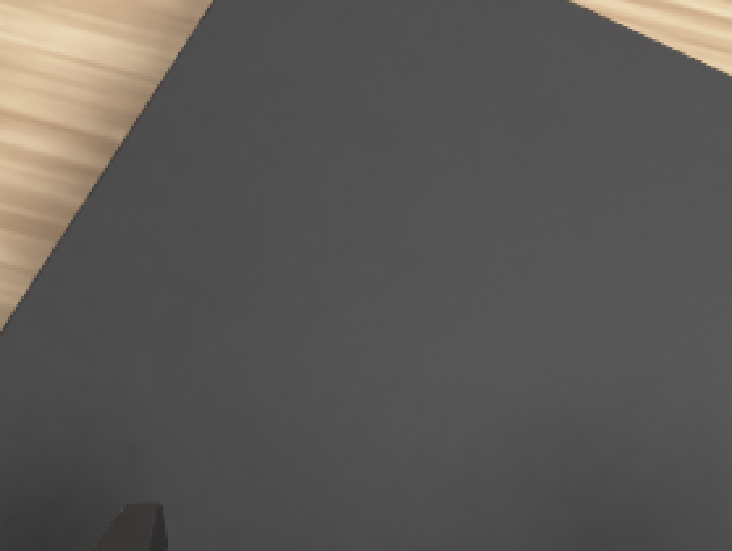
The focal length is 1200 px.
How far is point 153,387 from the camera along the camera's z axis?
0.205 m

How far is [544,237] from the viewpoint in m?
0.216

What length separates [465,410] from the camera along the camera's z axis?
0.206 m

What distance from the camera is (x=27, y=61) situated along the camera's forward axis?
26.7 cm

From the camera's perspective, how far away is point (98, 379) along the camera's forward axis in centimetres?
20.5

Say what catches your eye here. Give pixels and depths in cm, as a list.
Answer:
- box (497, 442): 20.5 cm

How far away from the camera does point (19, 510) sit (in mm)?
198

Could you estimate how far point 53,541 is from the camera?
0.646 ft

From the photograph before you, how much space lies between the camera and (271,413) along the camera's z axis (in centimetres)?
20.5
